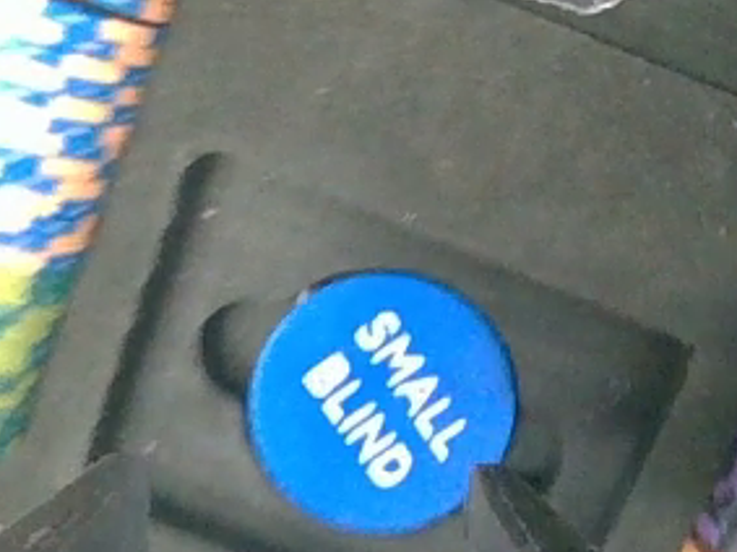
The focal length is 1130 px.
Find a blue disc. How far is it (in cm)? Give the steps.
Location: (381, 397)
Edge pixels: (287, 497), (474, 310)
Span in pixels = sqrt((474 - 287)**2 + (497 - 310)**2) = 264 px
Actual span ~ 5.0 cm
Distance = focal length * actual span / span in pixels = 1130 * 5.0 / 264 = 21.4 cm
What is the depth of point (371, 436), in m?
0.210
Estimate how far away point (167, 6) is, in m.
0.183
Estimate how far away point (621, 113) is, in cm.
18.3
